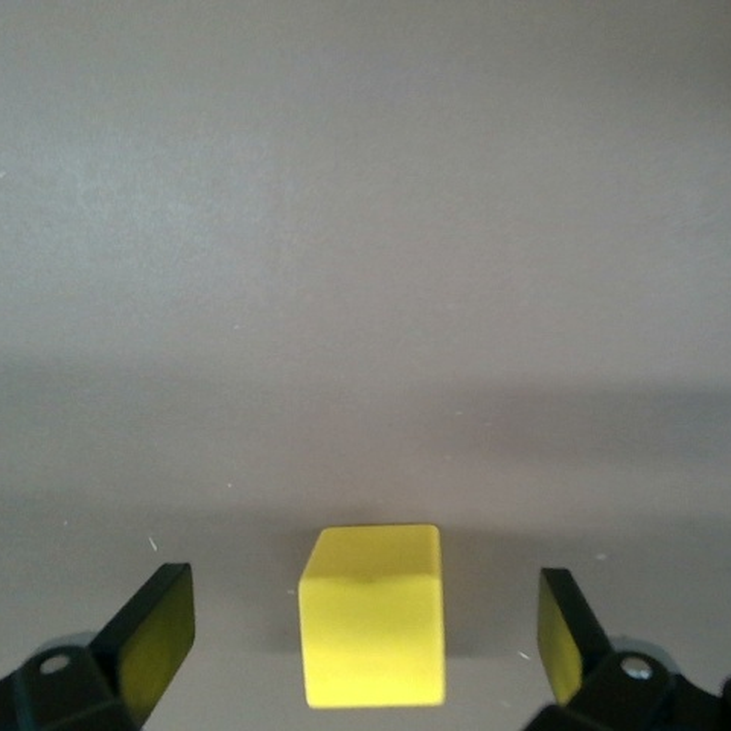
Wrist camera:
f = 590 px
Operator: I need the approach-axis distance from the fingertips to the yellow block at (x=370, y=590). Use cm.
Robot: About 3.6 centimeters
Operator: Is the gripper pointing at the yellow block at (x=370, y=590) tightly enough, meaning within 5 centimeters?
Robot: Yes
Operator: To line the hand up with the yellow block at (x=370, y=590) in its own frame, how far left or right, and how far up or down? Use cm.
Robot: Left by 0.2 centimeters, then down by 2.1 centimeters
